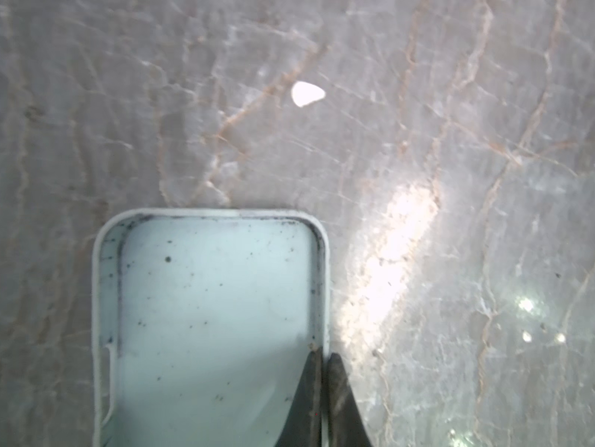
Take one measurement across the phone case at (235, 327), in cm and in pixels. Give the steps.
Real span ~ 8.2 cm
Edge pixels: (92, 327), (328, 327)
Span in the image = 328 - 92 = 236 px
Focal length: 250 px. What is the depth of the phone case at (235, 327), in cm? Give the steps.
Distance = focal length * real span / span in the image = 250 * 8.2 / 236 = 8.7 cm
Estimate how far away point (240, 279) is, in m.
0.094
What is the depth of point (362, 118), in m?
0.103
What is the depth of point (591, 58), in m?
0.126
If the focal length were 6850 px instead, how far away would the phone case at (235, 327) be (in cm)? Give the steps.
Distance = focal length * real span / span in the image = 6850 * 8.2 / 236 = 238.0 cm
